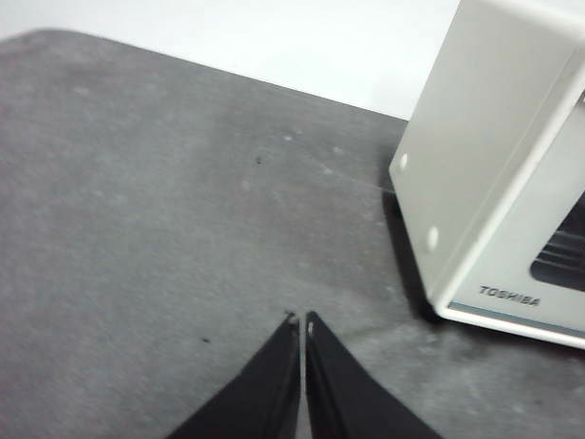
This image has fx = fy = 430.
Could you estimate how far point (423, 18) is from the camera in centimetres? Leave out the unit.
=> 63.1
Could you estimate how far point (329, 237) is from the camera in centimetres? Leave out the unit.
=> 37.4
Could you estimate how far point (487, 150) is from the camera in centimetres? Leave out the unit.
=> 25.8
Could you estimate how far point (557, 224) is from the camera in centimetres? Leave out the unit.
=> 24.0
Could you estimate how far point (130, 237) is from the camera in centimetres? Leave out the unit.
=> 31.0
